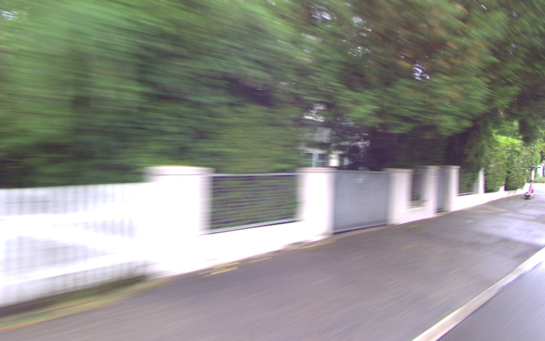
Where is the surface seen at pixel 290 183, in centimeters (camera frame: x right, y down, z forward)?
(28, 19, 591)

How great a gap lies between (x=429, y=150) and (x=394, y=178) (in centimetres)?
158

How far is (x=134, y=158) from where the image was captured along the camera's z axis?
434cm

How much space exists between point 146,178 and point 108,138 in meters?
0.85

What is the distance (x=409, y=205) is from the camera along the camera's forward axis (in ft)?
27.6

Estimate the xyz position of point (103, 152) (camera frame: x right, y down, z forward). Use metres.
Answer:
(-2.18, -0.22, 4.70)

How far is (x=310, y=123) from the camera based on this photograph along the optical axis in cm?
619

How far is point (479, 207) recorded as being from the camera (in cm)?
1096

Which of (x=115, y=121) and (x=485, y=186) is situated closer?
(x=115, y=121)

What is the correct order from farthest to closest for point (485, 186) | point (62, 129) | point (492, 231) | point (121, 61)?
1. point (485, 186)
2. point (492, 231)
3. point (62, 129)
4. point (121, 61)

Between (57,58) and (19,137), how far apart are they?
8.32ft

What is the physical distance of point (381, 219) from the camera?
25.9ft

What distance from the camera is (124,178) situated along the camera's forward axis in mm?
4756

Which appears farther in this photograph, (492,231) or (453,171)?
(453,171)

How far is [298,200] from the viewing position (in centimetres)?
608

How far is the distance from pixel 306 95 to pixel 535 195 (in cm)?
1369

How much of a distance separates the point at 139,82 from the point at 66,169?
365cm

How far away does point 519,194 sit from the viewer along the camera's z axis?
1557cm

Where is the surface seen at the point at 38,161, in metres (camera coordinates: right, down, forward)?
(-4.54, -0.17, 7.05)

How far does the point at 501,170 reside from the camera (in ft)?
42.9

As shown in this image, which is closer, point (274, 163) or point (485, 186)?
point (274, 163)

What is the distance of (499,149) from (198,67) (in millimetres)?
11879

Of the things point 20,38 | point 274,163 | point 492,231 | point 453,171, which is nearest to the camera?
point 20,38
